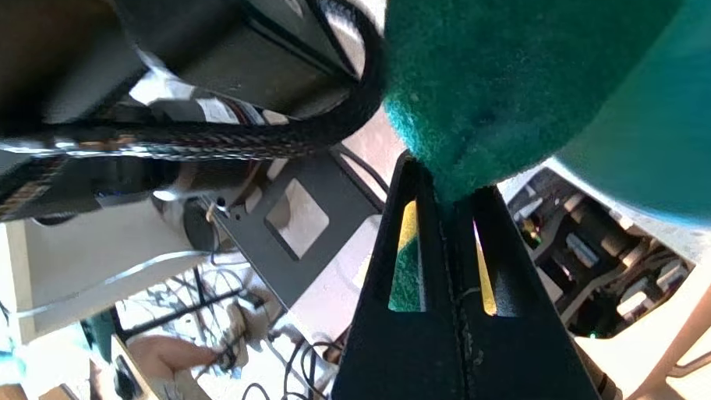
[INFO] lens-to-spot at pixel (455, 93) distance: 10 cm.
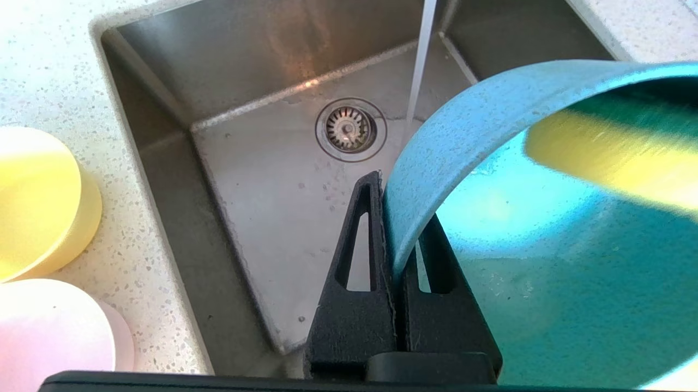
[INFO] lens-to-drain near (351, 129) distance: 61 cm.
